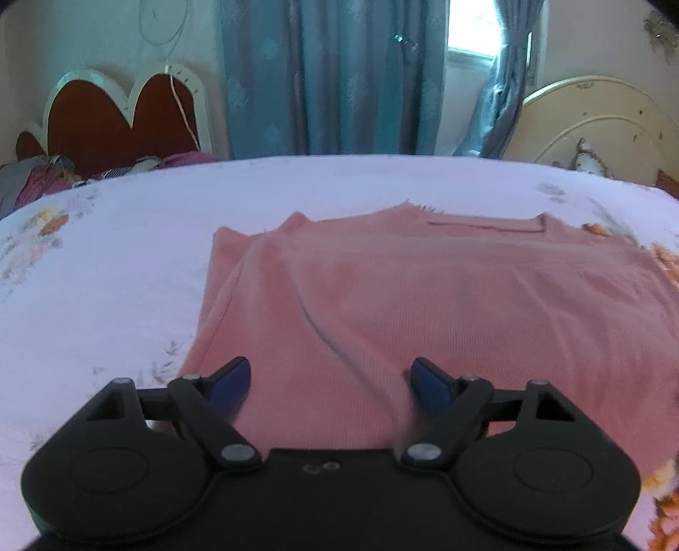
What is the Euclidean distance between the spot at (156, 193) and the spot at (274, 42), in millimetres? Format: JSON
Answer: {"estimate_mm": 902}
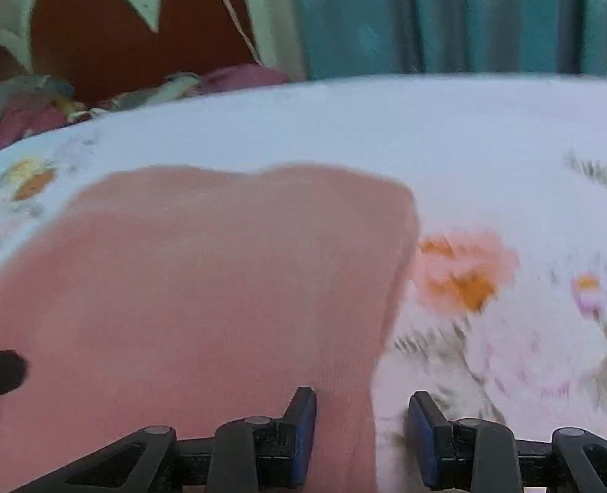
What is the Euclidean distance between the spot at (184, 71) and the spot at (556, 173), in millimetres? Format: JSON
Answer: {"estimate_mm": 1307}
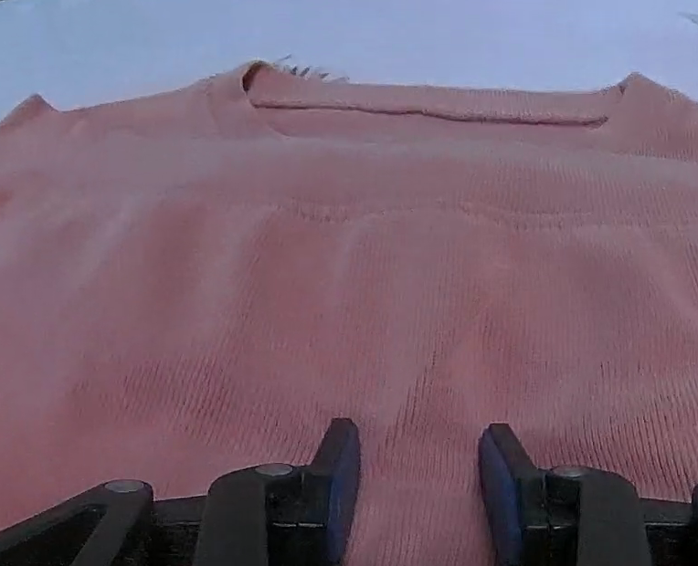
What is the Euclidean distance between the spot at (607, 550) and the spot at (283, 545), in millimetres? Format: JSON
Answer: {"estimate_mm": 45}
